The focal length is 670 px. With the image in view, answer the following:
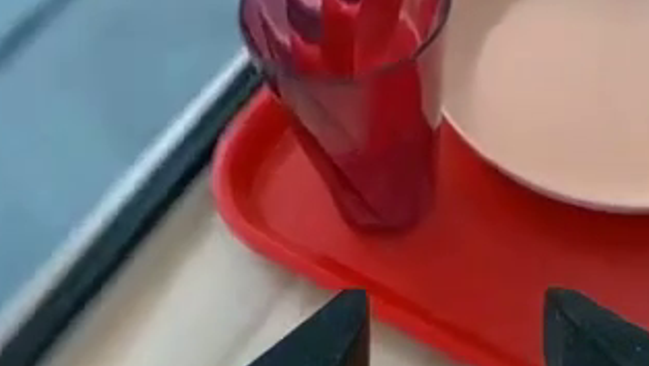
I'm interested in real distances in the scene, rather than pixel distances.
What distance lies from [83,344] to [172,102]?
4.180 feet

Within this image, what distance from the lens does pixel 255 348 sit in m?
0.377

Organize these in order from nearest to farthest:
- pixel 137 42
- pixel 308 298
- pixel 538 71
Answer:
pixel 308 298, pixel 538 71, pixel 137 42

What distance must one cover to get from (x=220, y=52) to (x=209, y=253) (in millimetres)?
1334

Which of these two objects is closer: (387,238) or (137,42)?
(387,238)

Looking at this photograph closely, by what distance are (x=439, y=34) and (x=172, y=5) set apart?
5.460 ft

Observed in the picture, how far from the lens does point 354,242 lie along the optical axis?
1.311ft

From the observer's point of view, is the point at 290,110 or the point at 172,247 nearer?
the point at 290,110

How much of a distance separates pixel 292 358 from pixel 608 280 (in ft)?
1.067

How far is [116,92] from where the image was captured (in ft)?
5.514

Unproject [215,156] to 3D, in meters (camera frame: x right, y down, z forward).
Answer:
(-0.069, -0.017, 0.447)

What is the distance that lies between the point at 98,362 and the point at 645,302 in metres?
0.307

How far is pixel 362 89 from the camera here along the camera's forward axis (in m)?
0.271

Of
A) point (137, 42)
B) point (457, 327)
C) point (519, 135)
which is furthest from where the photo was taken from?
point (137, 42)

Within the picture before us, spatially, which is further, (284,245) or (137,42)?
(137,42)

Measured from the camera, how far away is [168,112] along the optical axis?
5.272 ft

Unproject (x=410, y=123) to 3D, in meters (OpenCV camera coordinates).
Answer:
(0.040, -0.027, 0.307)

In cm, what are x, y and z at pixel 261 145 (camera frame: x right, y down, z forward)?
(-3.9, -2.4, 43.8)

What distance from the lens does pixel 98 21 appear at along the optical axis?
1.836 meters

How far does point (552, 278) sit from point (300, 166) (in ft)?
0.564

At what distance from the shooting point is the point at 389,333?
0.366m

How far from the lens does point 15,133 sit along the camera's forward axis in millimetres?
1666

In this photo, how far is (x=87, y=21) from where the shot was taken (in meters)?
1.844
